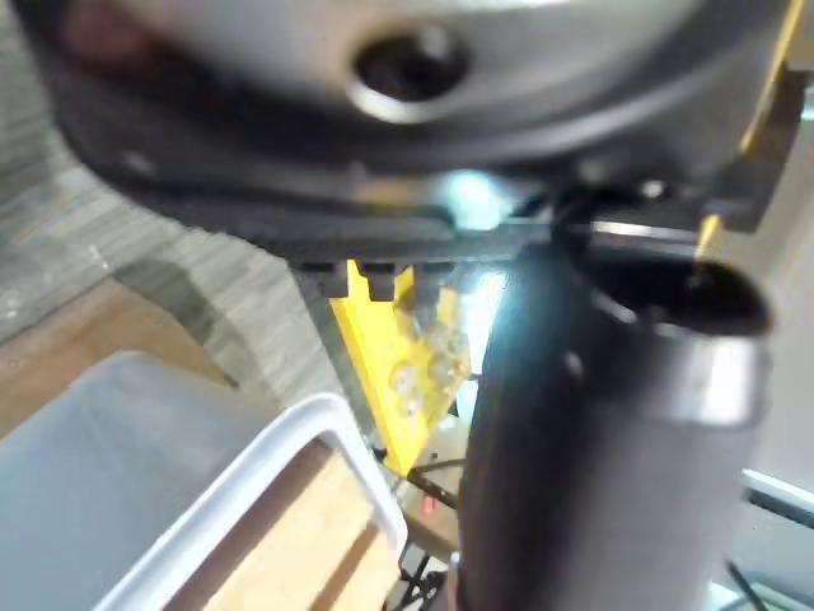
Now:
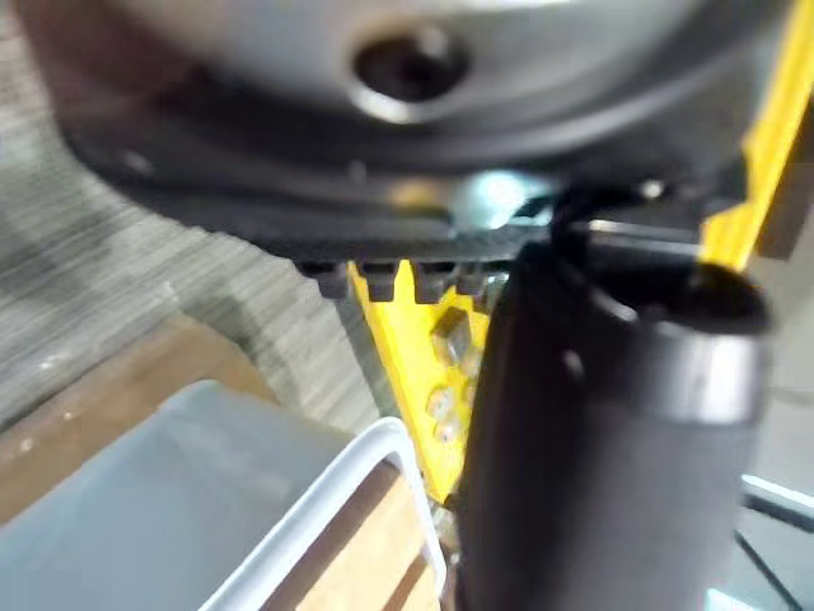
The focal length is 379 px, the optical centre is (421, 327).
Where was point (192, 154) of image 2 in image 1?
on the gripper
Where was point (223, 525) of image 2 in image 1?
[130, 510]
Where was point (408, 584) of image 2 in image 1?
[353, 565]
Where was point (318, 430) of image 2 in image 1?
[248, 405]
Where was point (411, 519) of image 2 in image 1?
[354, 498]
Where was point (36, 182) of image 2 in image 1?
out of view
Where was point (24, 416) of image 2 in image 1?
out of view
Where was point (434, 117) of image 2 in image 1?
moved
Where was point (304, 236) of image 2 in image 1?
on the gripper
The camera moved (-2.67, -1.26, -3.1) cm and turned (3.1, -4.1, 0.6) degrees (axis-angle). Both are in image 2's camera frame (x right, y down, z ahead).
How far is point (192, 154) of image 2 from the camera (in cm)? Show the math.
Same point in image 1: it moves with the camera, so can't triangulate
Depth by eye: about 4.5 cm
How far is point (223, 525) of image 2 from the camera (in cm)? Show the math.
Same point in image 1: (130, 510)
Lens distortion: small
Corrected for the turn = (130, 510) rotated by (-3.1, 4.1, -0.6) degrees = (166, 529)
Shift in x = 166 - 223 = -57 px
Pixels from centre = 166 - 421 = -255 px
Depth = (focal length * move right - pixels from centre * move ahead) / shift = (379 * (-2.67) - (-255) * (-3.1)) / (-57) = (-1011.93 - 790.5) / (-57) = -1802.43 / (-57) = 31.6 cm
